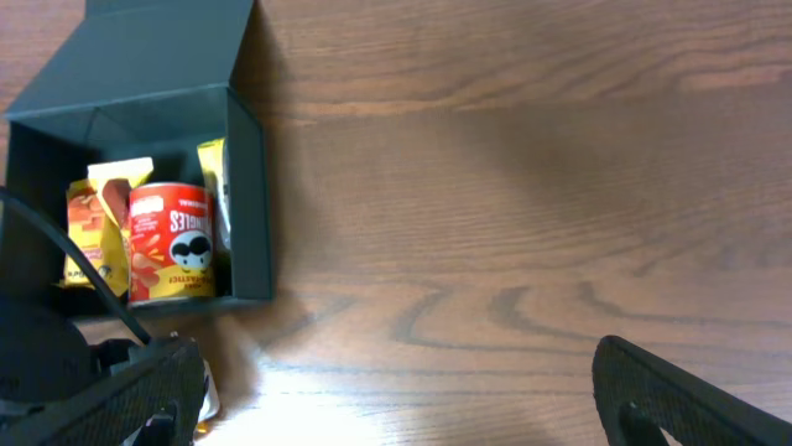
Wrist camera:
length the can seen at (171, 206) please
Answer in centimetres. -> Maybe 9.6 centimetres.
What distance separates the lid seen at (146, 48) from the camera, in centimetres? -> 38.3 centimetres from the camera.
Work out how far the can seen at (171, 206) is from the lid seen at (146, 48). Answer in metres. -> I'd say 0.170 metres.
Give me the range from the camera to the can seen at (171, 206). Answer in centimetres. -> Around 33.2 centimetres.
